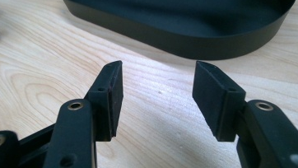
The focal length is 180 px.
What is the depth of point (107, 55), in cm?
19.1
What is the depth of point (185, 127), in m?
0.133
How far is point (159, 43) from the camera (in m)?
0.173
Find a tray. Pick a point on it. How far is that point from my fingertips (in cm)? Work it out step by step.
Where the fingertips would meet: pixel (157, 79), depth ≈ 11.2 cm
Tray: pixel (167, 40), depth ≈ 16.3 cm
Forward = object depth - fingertip depth = 16.3 - 11.2 = 5.1 cm
Right of the fingertips ≈ 1.3 cm
Down from the fingertips ≈ -3.2 cm
Straight-line distance = √(forward² + right² + down²) = √(5.1² + 1.3² + (-3.2)²) = 6.2 cm
